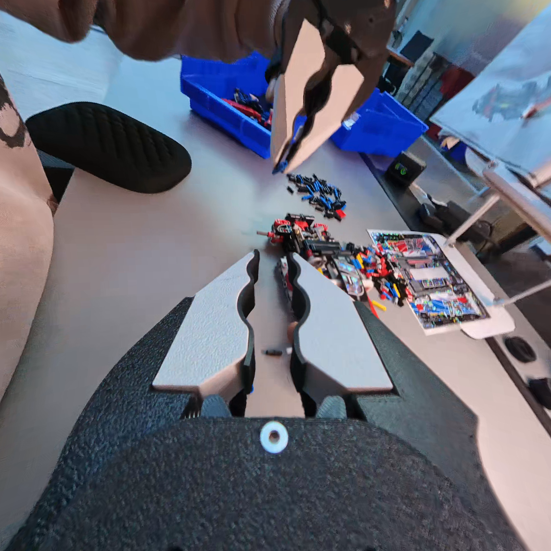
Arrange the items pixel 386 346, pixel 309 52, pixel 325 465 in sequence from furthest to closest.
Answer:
pixel 309 52 → pixel 386 346 → pixel 325 465

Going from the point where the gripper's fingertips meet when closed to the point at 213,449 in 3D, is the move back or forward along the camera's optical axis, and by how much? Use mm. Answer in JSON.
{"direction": "back", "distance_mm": 105}

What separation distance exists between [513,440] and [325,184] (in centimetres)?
46.7

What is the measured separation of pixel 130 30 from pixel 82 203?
0.203 m

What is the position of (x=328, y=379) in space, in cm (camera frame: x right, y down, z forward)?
(1.5, 3.0, 6.6)

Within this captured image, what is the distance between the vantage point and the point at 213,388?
6.4 cm

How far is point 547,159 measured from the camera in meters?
0.297

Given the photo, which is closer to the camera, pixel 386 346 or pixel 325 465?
pixel 325 465

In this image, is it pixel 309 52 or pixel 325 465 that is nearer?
pixel 325 465

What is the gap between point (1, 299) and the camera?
0.509 ft

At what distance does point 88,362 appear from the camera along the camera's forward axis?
18.1 cm

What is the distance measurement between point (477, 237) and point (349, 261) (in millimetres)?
452

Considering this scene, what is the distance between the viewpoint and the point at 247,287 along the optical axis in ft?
0.334

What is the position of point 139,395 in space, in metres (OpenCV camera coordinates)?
(-0.036, 0.032, 0.061)

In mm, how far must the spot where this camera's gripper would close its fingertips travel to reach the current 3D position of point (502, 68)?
534

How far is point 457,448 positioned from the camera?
0.168 ft

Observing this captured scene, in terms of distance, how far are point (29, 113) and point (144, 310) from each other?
5.819 ft

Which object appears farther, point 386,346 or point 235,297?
point 235,297

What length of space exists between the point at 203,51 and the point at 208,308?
335 mm

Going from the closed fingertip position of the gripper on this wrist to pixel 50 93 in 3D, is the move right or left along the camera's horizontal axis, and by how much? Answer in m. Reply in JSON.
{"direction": "left", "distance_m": 1.331}

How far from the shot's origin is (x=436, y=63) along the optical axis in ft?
13.609

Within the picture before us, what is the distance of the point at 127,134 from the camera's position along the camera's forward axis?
320 mm

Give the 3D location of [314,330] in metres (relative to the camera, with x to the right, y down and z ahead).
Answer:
(0.014, 0.019, 0.081)

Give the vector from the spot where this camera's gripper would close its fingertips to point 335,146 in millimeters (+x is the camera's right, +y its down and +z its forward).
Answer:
(160, -330, 464)

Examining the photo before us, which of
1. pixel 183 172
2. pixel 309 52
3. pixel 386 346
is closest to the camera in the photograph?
pixel 386 346

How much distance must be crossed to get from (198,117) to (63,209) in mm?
323

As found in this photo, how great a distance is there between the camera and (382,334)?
0.260 ft
